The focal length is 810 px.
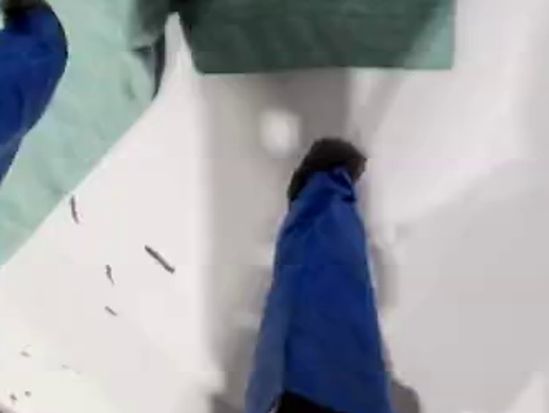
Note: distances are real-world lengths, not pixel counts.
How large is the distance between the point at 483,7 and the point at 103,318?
0.190m

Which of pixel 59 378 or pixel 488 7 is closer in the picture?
pixel 488 7

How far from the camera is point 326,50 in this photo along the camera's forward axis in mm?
260

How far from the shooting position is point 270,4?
254mm

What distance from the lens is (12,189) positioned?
12.35 inches

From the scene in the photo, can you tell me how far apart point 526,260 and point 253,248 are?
97 millimetres

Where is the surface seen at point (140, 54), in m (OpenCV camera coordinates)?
(-0.045, -0.051, 0.275)

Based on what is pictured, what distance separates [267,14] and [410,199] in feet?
0.258

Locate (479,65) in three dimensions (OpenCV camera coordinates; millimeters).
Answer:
(64, -44, 253)

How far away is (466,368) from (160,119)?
145mm

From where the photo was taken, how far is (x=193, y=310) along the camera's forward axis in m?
0.320

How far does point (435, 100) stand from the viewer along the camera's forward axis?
0.856 ft

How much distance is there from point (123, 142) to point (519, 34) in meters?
0.141

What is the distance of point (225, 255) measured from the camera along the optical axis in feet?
1.003

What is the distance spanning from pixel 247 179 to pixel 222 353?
78 mm

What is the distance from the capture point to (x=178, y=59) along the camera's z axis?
0.908 ft

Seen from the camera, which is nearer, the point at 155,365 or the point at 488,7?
the point at 488,7

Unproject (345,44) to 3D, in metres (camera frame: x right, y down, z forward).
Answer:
(0.022, -0.051, 0.258)

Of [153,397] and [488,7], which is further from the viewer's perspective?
[153,397]

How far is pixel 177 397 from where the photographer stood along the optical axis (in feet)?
1.115

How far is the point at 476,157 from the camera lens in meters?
0.266
